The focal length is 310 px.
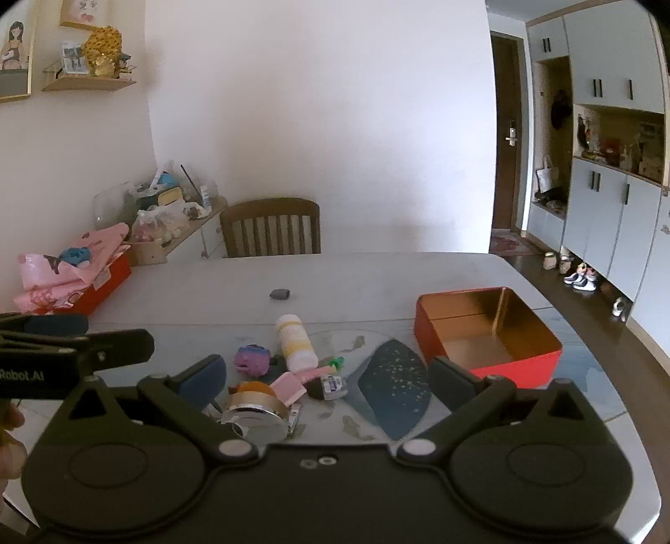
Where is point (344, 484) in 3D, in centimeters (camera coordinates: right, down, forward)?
(0.3, 3.5, 4.7)

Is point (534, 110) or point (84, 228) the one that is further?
point (534, 110)

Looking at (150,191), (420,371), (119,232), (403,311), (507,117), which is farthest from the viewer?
(507,117)

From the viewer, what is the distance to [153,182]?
114.4 cm

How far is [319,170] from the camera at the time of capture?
131.2 cm

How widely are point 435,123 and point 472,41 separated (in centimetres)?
48.3

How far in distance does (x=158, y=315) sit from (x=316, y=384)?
1.342 ft

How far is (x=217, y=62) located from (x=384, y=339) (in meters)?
1.367

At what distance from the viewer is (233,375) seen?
17.45 inches

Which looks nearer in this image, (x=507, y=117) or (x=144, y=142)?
(x=144, y=142)

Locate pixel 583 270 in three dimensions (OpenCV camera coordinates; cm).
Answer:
(207.0, -13.2, 189.2)

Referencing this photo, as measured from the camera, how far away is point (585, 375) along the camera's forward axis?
34.7cm

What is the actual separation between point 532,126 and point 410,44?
2091mm

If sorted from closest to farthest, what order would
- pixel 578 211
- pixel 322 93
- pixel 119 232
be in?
pixel 119 232 → pixel 322 93 → pixel 578 211

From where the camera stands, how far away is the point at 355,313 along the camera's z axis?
1.857ft

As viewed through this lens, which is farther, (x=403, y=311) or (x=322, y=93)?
(x=322, y=93)

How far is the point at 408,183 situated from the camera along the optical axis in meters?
1.320

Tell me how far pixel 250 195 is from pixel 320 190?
323 millimetres

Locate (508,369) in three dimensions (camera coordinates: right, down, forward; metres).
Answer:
(0.224, 0.103, 0.330)

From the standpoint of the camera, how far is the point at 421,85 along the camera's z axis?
3.617 feet

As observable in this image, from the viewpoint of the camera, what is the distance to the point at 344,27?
3.263 feet

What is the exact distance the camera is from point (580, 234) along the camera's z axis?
6.207 ft

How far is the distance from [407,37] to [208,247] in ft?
4.111
